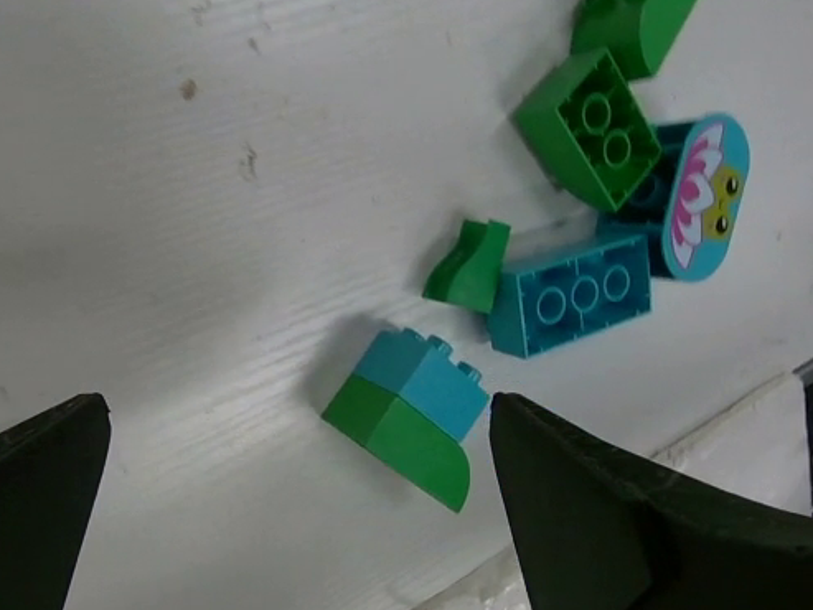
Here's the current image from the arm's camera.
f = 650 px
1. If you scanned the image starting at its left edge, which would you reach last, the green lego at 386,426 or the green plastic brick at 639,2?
The green plastic brick.
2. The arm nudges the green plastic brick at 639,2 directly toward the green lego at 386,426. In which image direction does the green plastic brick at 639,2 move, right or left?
Left.
